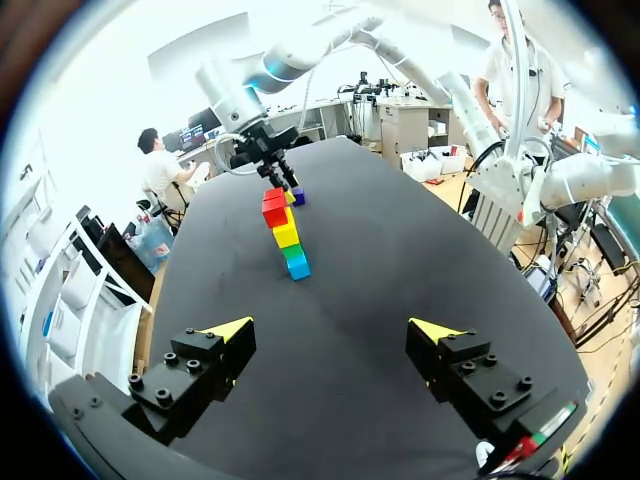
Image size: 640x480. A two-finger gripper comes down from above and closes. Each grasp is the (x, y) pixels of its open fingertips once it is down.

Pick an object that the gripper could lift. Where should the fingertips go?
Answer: [[262, 226], [297, 214]]

